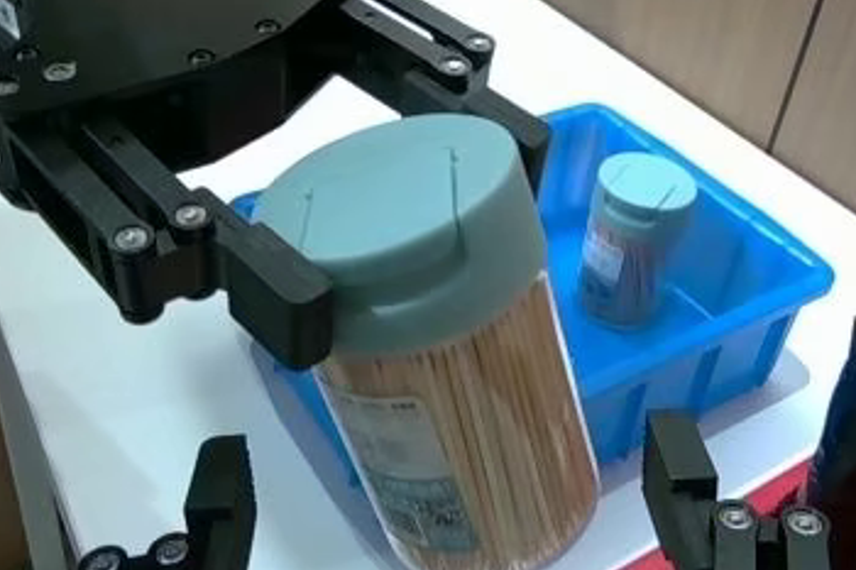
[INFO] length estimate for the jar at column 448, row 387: 90 millimetres
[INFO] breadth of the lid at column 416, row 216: 37 millimetres
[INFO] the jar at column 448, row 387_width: 43 millimetres
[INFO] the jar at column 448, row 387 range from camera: 162 millimetres
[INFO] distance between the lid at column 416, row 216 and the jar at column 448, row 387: 31 millimetres
